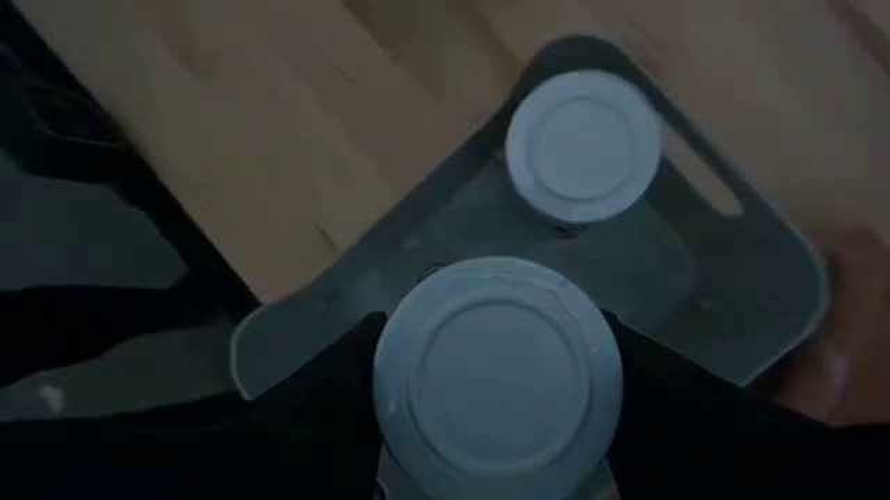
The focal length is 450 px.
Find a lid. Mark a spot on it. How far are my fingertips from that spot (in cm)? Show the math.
Where the fingertips would meet: pixel (492, 329), depth ≈ 10.9 cm
Lid: pixel (498, 363), depth ≈ 7.8 cm
Forward = object depth - fingertip depth = 7.8 - 10.9 = -3.1 cm
Right of the fingertips ≈ -0.2 cm
Down from the fingertips ≈ 0.1 cm
Distance = sqrt(forward^2 + right^2 + down^2) = sqrt((-3.1)^2 + (-0.2)^2 + 0.1^2) = 3.1 cm
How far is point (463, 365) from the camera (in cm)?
7.8
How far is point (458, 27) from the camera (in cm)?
24.6
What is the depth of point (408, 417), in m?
0.08
